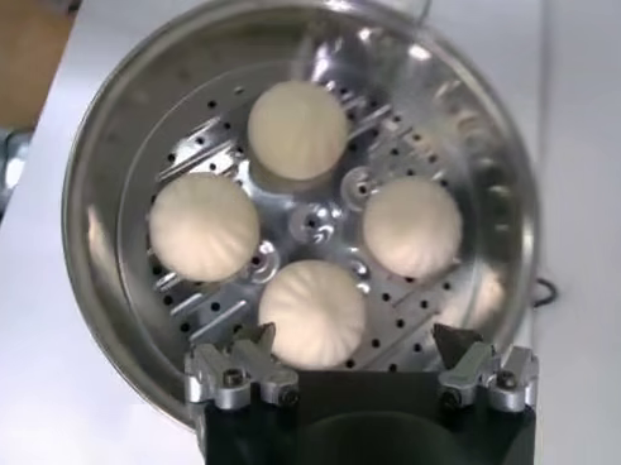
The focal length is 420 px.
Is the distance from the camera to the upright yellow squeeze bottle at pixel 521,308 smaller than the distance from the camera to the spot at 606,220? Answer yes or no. This image doesn't seem to have an upright yellow squeeze bottle in it.
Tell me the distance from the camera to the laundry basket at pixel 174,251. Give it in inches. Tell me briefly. I don't see any laundry basket in this image.
